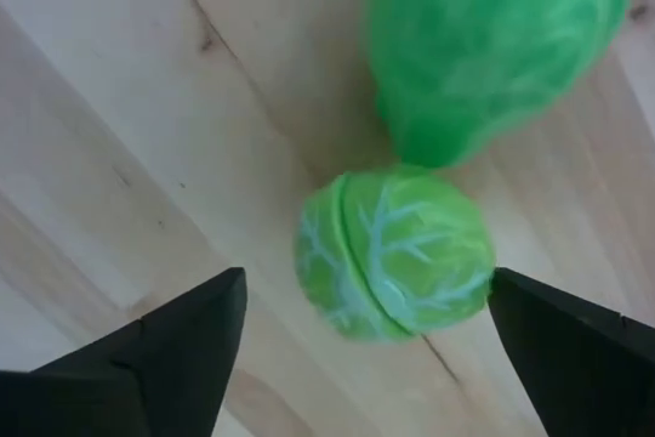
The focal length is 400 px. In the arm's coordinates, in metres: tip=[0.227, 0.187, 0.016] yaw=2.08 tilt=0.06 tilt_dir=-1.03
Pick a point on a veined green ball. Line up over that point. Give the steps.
Veined green ball: pixel (394, 270)
Spot straight below the gripper: (380, 284)
Offset right in the picture ≈ 0.002 m
Offset up in the picture ≈ 0.015 m
Picture right, in the arm's axes = (cos(yaw), sin(yaw)) = (cos(2.08), sin(2.08)) = (-0.487, 0.873)
Picture up, in the arm's axes = (-sin(yaw), cos(yaw)) = (-0.873, -0.487)
Move = offset right × picture right + offset up × picture up = 0.002 × (-0.487, 0.873) + 0.015 × (-0.873, -0.487) = (-0.014, -0.006) m
Goal = tip + move = (0.227, 0.187) + (-0.014, -0.006) = (0.213, 0.181) m
Length of the move = √((-0.014)² + (-0.006)²) = 0.015 m
Lined up before the move (within 0.02 m)? 0.015 < 0.02, so yes
